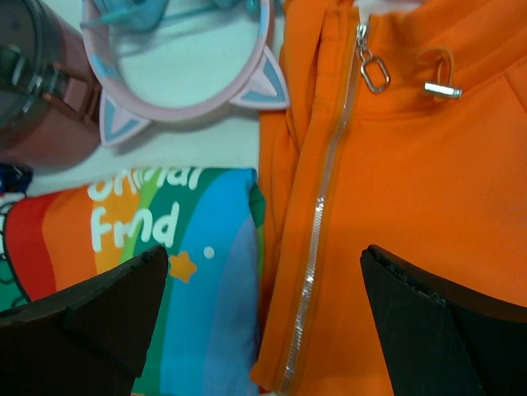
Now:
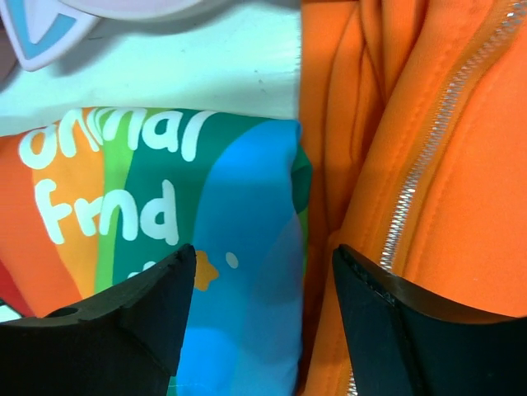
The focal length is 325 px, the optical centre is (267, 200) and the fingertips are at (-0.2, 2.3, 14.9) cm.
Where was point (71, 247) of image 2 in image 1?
[104, 255]
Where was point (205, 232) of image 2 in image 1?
[191, 235]
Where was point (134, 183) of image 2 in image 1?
[155, 205]
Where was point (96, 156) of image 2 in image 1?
[134, 196]
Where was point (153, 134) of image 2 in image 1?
[173, 177]
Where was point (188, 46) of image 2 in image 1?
[198, 138]
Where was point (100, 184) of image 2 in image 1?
[133, 213]
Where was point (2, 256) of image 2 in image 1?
[55, 262]
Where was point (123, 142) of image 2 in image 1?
[154, 183]
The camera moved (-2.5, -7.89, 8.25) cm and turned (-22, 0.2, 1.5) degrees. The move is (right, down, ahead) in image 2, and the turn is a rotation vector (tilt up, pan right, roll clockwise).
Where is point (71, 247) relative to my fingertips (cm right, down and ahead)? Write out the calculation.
Match in image 1: (104, 255)
Lens distortion: small
With the camera's turn undone = (104, 255) rotated by (22, -0.2, -1.5) degrees = (101, 133)
Disparity in y = 133 - 247 = -114 px
Pixels from centre = 133 - 200 = -67 px
Depth = (focal length * move down - pixels from centre * move ahead) / disparity = (325 * (-7.89) - (-67) * 8.25) / (-114) = (-2564.25 - (-552.75)) / (-114) = -2011.5 / (-114) = 17.6 cm
Right of the camera ≈ -10.8 cm
Down from the camera ≈ 2.6 cm
From the fingertips = (right, down, depth) - fingertips = (-10.8, 2.6, 17.6) - (-0.2, 2.3, 14.9) = (-10.6, 0.3, 2.7) cm
Between the fingers? no
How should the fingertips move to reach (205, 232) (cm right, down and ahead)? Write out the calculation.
Match in image 1: (191, 235)
Lens distortion: small
With the camera's turn undone = (191, 235) rotated by (22, -0.2, -1.5) degrees = (187, 110)
Disparity in y = 110 - 232 = -122 px
Pixels from centre = 110 - 200 = -90 px
Depth = (focal length * move down - pixels from centre * move ahead) / disparity = (325 * (-7.89) - (-90) * 8.25) / (-122) = (-2564.25 - (-742.5)) / (-122) = -1821.75 / (-122) = 14.9 cm
Right of the camera = (x - centre x) * depth / focal length = (205 - 267) * 14.9 / 325 = -2.8 cm
Down from the camera = (y - centre y) * depth / focal length = (232 - 200) * 14.9 / 325 = 1.5 cm
From the fingertips = (right, down, depth) - fingertips = (-2.8, 1.5, 14.9) - (-0.2, 2.3, 14.9) = (-2.6, -0.8, 0.0) cm
Between the fingers? maybe
